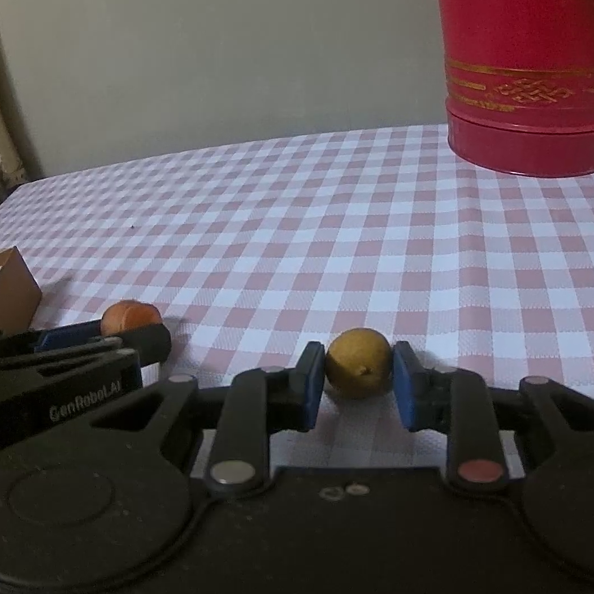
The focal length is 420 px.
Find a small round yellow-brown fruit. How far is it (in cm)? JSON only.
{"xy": [357, 361], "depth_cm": 13.0}
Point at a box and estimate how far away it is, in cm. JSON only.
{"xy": [12, 300], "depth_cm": 21.0}
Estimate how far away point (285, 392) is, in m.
0.10
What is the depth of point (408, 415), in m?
0.10
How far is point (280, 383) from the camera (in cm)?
10.1
